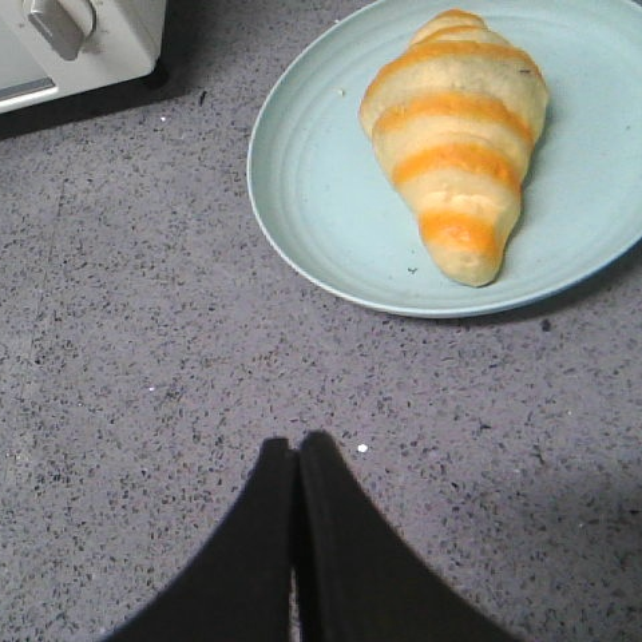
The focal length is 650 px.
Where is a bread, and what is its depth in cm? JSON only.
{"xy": [452, 114], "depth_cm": 27.9}
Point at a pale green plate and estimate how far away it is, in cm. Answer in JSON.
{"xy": [622, 137], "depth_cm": 29.7}
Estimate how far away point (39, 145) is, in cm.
42.8
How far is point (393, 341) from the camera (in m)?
0.29
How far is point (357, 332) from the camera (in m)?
0.29
